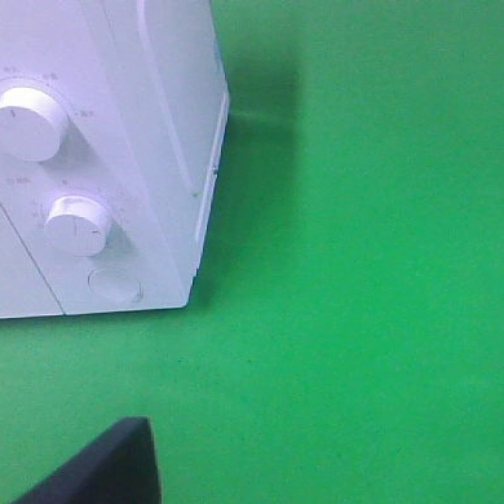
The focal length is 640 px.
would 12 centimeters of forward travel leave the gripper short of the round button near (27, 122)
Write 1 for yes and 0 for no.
1

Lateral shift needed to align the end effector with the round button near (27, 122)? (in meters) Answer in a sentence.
Lining my fingers up with the round button near (27, 122) takes a sideways move of 0.156 meters left.

